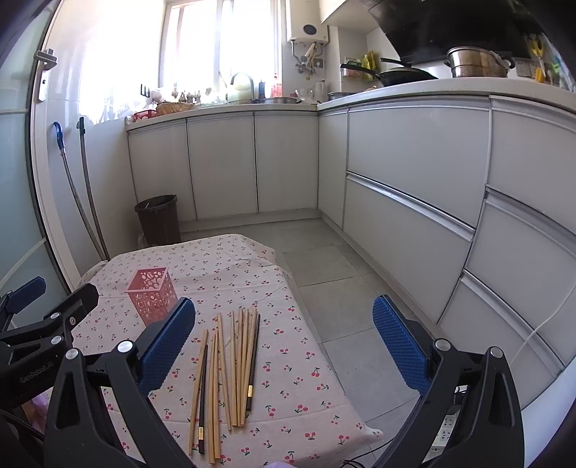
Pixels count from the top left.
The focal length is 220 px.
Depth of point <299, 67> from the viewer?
1473 mm

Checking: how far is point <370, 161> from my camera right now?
809 mm

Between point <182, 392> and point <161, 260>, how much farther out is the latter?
330 mm

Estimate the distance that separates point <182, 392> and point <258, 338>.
166 mm

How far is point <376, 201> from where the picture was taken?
824 mm

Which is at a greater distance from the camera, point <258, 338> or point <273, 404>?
point <258, 338>

